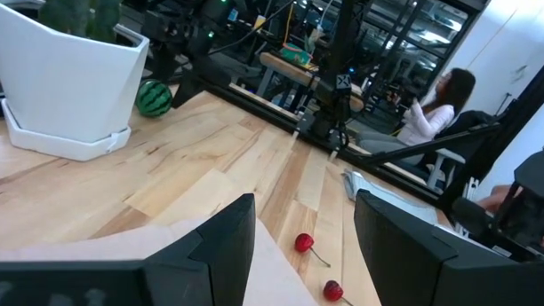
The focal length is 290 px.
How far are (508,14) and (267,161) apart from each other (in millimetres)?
4480

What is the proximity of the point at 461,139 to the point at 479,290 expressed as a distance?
72.5 cm

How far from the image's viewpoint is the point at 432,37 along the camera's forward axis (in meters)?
3.801

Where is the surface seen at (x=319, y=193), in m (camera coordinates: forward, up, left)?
(0.515, -0.073, -0.085)

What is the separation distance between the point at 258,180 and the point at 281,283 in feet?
0.630

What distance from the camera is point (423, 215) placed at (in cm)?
56.6

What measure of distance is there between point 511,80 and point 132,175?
455.6 cm

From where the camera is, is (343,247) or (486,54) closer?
(343,247)

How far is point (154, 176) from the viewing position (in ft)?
1.201

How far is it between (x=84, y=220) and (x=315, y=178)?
0.392 meters

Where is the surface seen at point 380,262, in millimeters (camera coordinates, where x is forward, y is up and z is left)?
(84, -32, -32)

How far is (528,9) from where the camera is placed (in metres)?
3.393

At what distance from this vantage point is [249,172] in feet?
1.565

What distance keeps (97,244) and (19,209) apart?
2.91 inches

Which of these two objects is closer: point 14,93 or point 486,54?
point 14,93

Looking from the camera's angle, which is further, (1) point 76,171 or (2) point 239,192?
(2) point 239,192

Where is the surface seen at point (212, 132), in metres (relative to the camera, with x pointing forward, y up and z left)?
(0.551, 0.039, 0.113)

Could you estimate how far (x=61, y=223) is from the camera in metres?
0.258

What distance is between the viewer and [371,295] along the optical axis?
1.119 ft

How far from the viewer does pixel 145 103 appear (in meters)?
0.473

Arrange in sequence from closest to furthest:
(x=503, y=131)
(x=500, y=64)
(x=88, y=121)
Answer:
(x=88, y=121) → (x=503, y=131) → (x=500, y=64)

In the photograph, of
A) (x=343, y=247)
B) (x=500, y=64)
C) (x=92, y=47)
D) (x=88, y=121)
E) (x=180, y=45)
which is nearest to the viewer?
(x=92, y=47)

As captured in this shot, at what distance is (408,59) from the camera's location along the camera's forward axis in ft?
11.790
